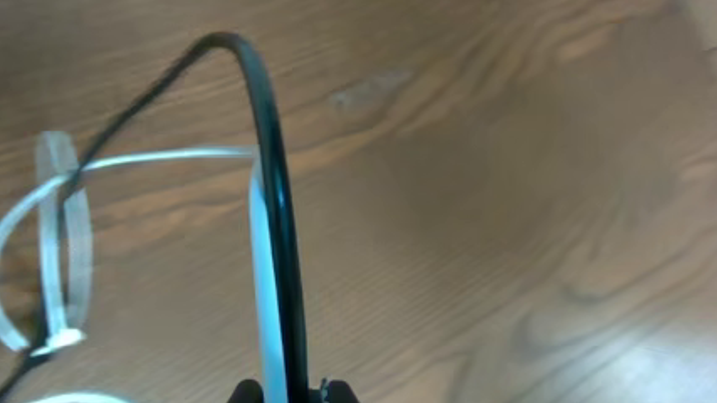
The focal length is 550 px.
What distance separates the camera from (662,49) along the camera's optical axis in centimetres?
67.6

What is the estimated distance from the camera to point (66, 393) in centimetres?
28.6

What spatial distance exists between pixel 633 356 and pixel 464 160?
250 mm

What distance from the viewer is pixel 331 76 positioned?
16.92 inches

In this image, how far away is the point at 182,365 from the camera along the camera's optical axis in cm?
32.2

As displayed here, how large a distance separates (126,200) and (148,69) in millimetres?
92

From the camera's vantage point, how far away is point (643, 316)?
553 millimetres

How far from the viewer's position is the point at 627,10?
659mm

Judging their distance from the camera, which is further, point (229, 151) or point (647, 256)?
point (647, 256)

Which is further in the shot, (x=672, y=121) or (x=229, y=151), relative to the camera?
(x=672, y=121)

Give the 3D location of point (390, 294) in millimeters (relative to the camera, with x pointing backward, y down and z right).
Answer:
(-411, 70, 23)

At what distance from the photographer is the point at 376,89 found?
1.474 ft

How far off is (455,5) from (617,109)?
217mm

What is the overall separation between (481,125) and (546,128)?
82 millimetres

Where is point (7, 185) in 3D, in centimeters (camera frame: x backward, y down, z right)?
(-29.4, -1.0, -20.3)

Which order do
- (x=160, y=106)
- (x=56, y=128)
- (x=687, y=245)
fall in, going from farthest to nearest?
(x=687, y=245)
(x=160, y=106)
(x=56, y=128)

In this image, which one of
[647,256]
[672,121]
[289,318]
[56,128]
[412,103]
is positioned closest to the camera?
[289,318]

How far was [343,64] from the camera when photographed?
0.438 metres

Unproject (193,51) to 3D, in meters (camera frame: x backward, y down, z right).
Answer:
(-0.364, -0.102, -0.112)

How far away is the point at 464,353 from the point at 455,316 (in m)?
0.029

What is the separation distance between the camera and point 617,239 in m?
0.558

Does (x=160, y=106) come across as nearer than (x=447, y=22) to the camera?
Yes

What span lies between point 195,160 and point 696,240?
21.38 inches
